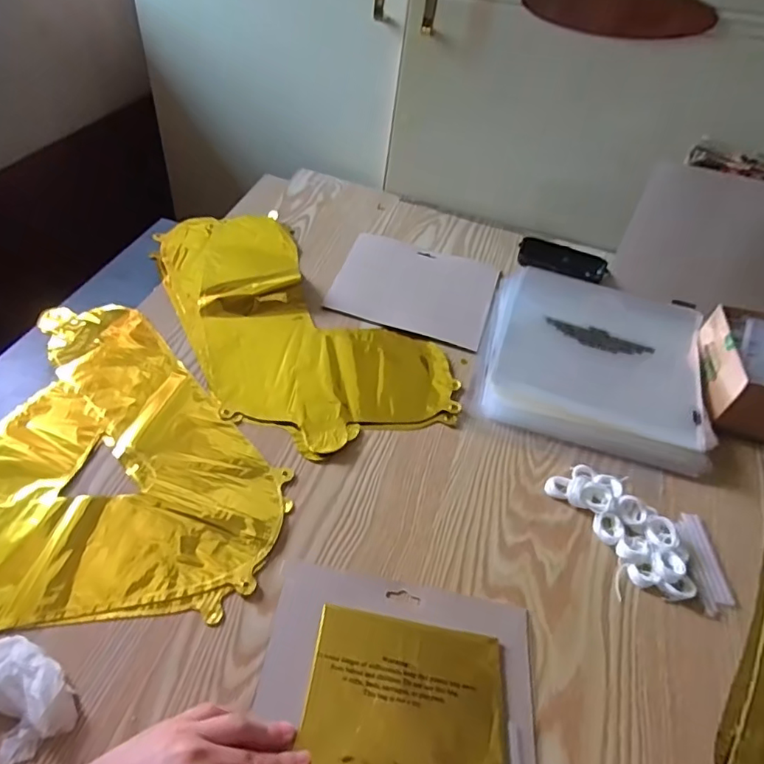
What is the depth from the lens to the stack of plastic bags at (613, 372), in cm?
59.3
